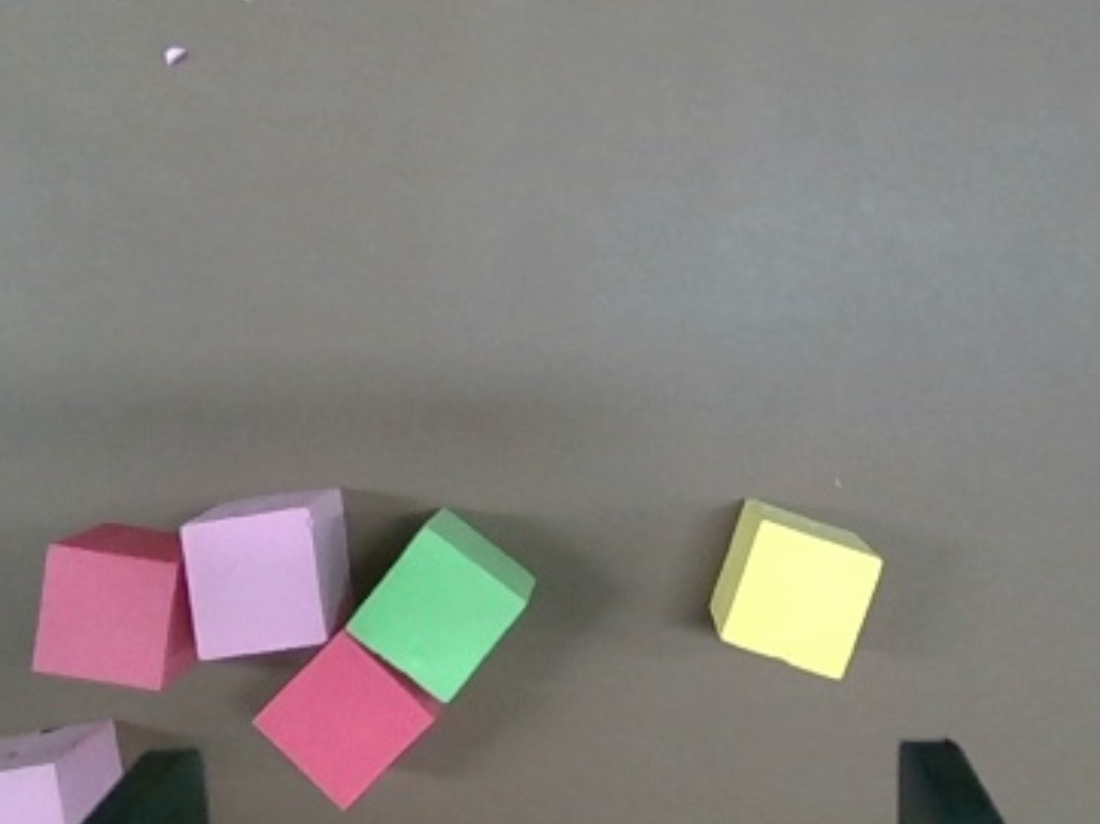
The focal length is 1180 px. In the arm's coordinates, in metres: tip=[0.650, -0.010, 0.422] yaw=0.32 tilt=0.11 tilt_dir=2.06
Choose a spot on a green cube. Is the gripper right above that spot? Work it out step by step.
Green cube: pixel (448, 600)
Where the gripper would land: (621, 446)
Offset right in the image ≈ -0.078 m
Offset up in the image ≈ -0.061 m
Image right, in the arm's axes = (cos(yaw), sin(yaw)) = (cos(0.32), sin(0.32)) = (0.949, 0.315)
Image up, in the arm's axes = (-sin(yaw), cos(yaw)) = (-0.315, 0.949)
Move = offset right * image right + offset up * image up = -0.078 * (0.949, 0.315) + (-0.061) * (-0.315, 0.949) = (-0.055, -0.082) m
Goal = tip + move = (0.650, -0.010) + (-0.055, -0.082) = (0.595, -0.092) m
Length of the move = sqrt((-0.055)^2 + (-0.082)^2) = 0.099 m
Lined up (within 0.02 m)? 0.099 >= 0.02, so no
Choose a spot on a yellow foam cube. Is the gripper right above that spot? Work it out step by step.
Yellow foam cube: pixel (797, 576)
Where the gripper would land: (621, 446)
Offset right in the image ≈ 0.079 m
Offset up in the image ≈ -0.052 m
Image right, in the arm's axes = (cos(yaw), sin(yaw)) = (cos(0.32), sin(0.32)) = (0.949, 0.315)
Image up, in the arm's axes = (-sin(yaw), cos(yaw)) = (-0.315, 0.949)
Move = offset right * image right + offset up * image up = 0.079 * (0.949, 0.315) + (-0.052) * (-0.315, 0.949) = (0.091, -0.024) m
Goal = tip + move = (0.650, -0.010) + (0.091, -0.024) = (0.741, -0.034) m
Length of the move = sqrt(0.091^2 + (-0.024)^2) = 0.094 m
Lined up (within 0.02 m)? 0.094 >= 0.02, so no
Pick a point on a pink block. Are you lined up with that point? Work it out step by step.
Pink block: pixel (116, 621)
Where the gripper would land: (621, 446)
Offset right in the image ≈ -0.230 m
Offset up in the image ≈ -0.070 m
Image right, in the arm's axes = (cos(yaw), sin(yaw)) = (cos(0.32), sin(0.32)) = (0.949, 0.315)
Image up, in the arm's axes = (-sin(yaw), cos(yaw)) = (-0.315, 0.949)
Move = offset right * image right + offset up * image up = -0.230 * (0.949, 0.315) + (-0.070) * (-0.315, 0.949) = (-0.196, -0.139) m
Goal = tip + move = (0.650, -0.010) + (-0.196, -0.139) = (0.454, -0.149) m
Length of the move = sqrt((-0.196)^2 + (-0.139)^2) = 0.240 m
Lined up (within 0.02 m)? 0.240 >= 0.02, so no
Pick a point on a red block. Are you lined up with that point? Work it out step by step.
Red block: pixel (344, 719)
Where the gripper would land: (621, 446)
Offset right in the image ≈ -0.126 m
Offset up in the image ≈ -0.115 m
Image right, in the arm's axes = (cos(yaw), sin(yaw)) = (cos(0.32), sin(0.32)) = (0.949, 0.315)
Image up, in the arm's axes = (-sin(yaw), cos(yaw)) = (-0.315, 0.949)
Move = offset right * image right + offset up * image up = -0.126 * (0.949, 0.315) + (-0.115) * (-0.315, 0.949) = (-0.083, -0.149) m
Goal = tip + move = (0.650, -0.010) + (-0.083, -0.149) = (0.567, -0.159) m
Length of the move = sqrt((-0.083)^2 + (-0.149)^2) = 0.171 m
Lined up (within 0.02 m)? 0.171 >= 0.02, so no
